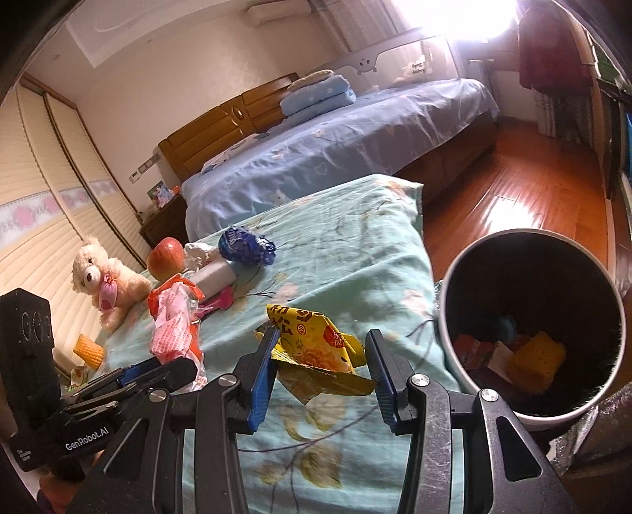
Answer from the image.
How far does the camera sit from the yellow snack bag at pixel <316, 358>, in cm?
about 11.2cm
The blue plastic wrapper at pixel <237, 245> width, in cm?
about 4.2cm
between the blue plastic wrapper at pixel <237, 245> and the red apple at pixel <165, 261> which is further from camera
the red apple
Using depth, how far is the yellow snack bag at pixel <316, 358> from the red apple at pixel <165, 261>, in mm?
about 425mm
